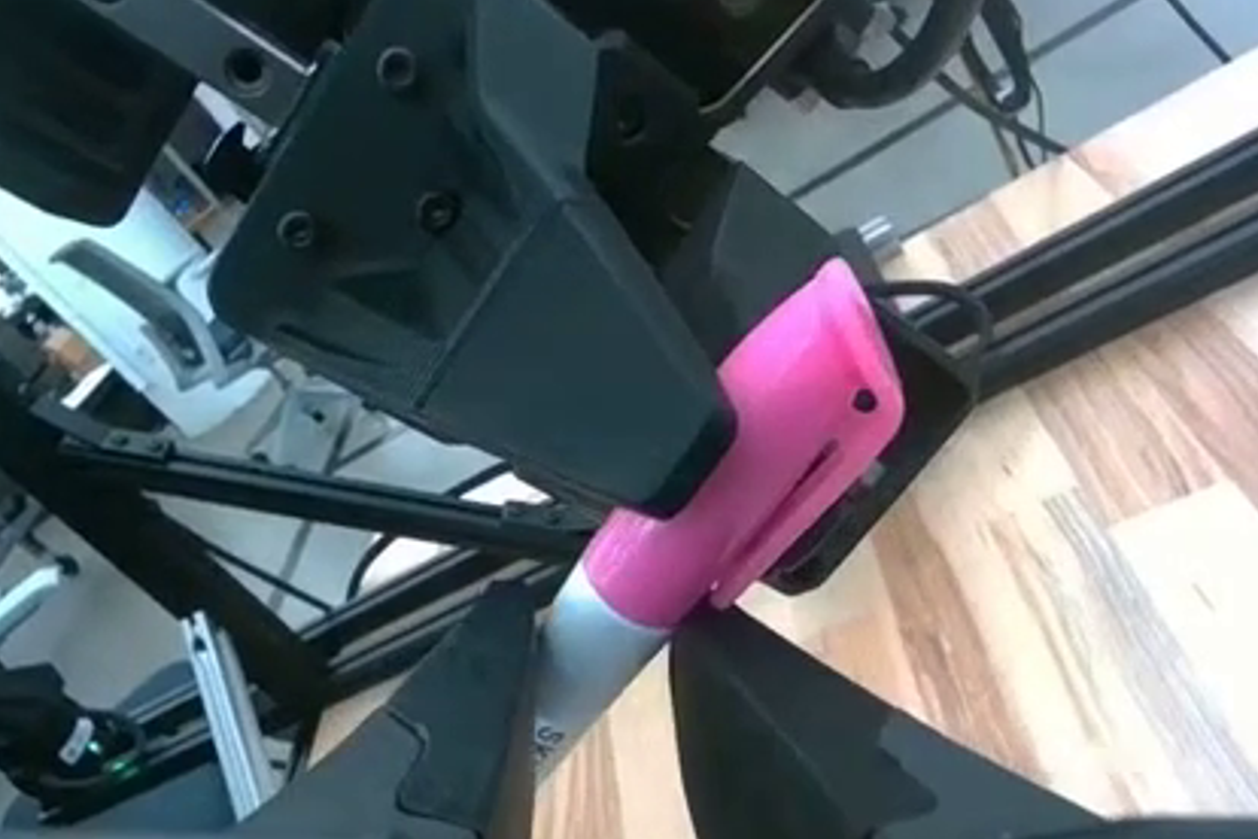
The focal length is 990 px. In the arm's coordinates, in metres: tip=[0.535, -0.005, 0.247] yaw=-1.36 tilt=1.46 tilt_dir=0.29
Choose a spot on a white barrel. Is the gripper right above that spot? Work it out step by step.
White barrel: pixel (578, 655)
Spot straight below the gripper: (602, 615)
Offset right in the picture: about -0.002 m
Offset up in the picture: about -0.008 m
Picture right, in the arm's axes = (cos(yaw), sin(yaw)) = (cos(-1.36), sin(-1.36)) = (0.209, -0.978)
Picture up, in the arm's axes = (-sin(yaw), cos(yaw)) = (0.978, 0.209)
Move = offset right * picture right + offset up * picture up = -0.002 * (0.209, -0.978) + (-0.008) * (0.978, 0.209) = (-0.008, 0.000) m
Target = tip + move = (0.535, -0.005) + (-0.008, 0.000) = (0.527, -0.005) m
Distance to move = sqrt((-0.008)^2 + 0.000^2) = 0.008 m
Lined up (within 0.02 m)? 0.008 < 0.02, so yes
